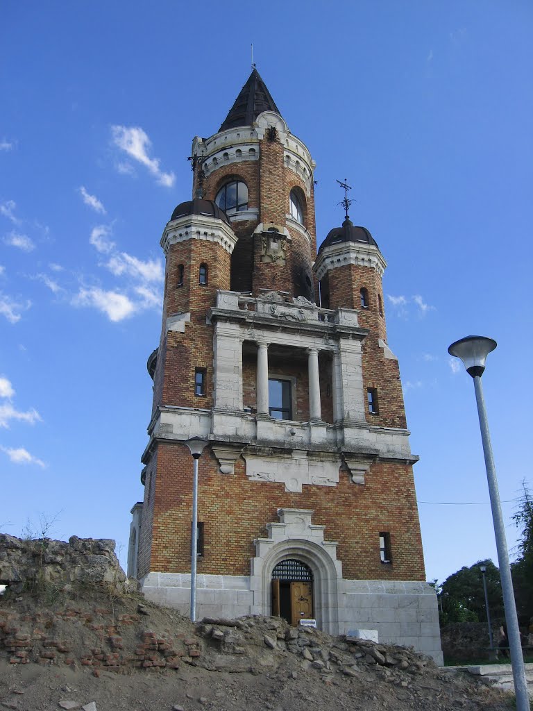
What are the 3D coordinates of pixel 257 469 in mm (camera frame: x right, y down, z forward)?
(-285, 3753, 24125)

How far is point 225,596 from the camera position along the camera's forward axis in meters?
21.8

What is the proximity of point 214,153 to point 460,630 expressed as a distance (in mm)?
24758

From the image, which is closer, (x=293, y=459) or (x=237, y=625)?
(x=237, y=625)

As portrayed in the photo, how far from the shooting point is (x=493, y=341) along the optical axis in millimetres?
12930

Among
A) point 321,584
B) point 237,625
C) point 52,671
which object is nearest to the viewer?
point 52,671

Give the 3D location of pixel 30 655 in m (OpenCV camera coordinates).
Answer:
(-3.91, 4.98, 12.18)

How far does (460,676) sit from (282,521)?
8169 mm

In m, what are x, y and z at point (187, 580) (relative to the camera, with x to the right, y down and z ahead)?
(-2.35, 6.67, 21.73)

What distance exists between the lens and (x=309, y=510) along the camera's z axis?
2383 cm

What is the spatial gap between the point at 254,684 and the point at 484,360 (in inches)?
285

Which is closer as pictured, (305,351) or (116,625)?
(116,625)

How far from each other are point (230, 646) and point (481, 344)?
7480 mm

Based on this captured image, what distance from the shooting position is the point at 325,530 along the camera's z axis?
23.8 meters

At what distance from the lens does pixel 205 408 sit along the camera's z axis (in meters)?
24.7

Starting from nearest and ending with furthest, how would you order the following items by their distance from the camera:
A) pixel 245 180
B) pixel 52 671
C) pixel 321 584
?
1. pixel 52 671
2. pixel 321 584
3. pixel 245 180

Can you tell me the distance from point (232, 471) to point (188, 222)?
10113 mm

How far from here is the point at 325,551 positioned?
23.3 meters

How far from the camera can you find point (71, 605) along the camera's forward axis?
13336 mm

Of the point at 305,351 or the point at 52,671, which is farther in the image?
the point at 305,351

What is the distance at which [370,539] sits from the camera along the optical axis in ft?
79.4

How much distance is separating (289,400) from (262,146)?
12.6m

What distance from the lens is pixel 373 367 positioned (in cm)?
2755
